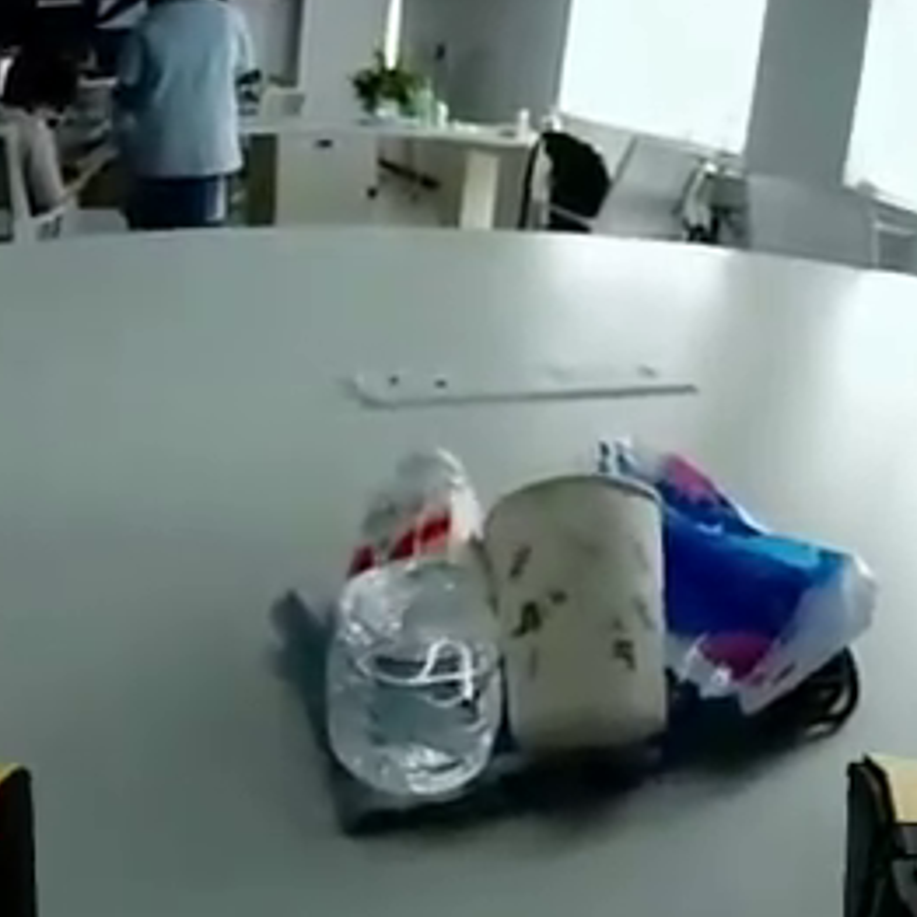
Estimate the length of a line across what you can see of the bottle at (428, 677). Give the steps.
True span ≈ 5.7 cm
Opposite edges: (327, 677), (498, 677)
Apparent span = 498 − 327 = 171 px
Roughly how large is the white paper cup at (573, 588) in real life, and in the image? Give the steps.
True span ≈ 9.0 cm
Opposite edges: (570, 477), (578, 746)
Apparent span = √((578 − 570)² + (746 − 477)²) = 269 px
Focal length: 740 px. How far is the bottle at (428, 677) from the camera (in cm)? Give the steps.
Distance from the camera = focal length × true span ÷ apparent span = 740 × 5.7 ÷ 171 = 24.7 cm
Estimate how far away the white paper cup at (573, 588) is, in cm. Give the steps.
Distance from the camera = focal length × true span ÷ apparent span = 740 × 9.0 ÷ 269 = 24.8 cm
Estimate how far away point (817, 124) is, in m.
2.478
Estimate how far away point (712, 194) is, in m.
2.736
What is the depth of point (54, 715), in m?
0.246
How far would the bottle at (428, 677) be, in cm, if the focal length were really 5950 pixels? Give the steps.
Distance from the camera = focal length × true span ÷ apparent span = 5950 × 5.7 ÷ 171 = 198.3 cm
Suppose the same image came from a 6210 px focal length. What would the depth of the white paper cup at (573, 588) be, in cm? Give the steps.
Distance from the camera = focal length × true span ÷ apparent span = 6210 × 9.0 ÷ 269 = 207.8 cm
